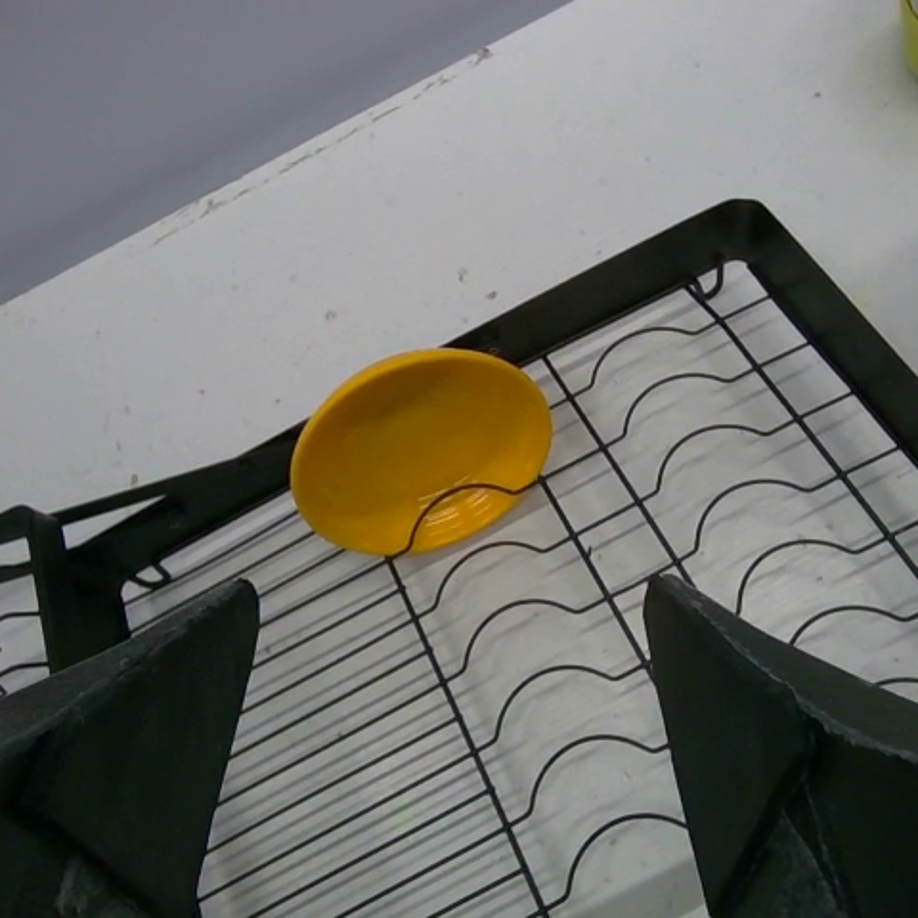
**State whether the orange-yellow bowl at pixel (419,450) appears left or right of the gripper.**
left

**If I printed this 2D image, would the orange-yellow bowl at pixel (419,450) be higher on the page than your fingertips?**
Yes.

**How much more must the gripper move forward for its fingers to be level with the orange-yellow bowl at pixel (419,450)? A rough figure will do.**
Approximately 17 centimetres.

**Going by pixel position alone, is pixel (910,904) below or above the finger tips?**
Below.

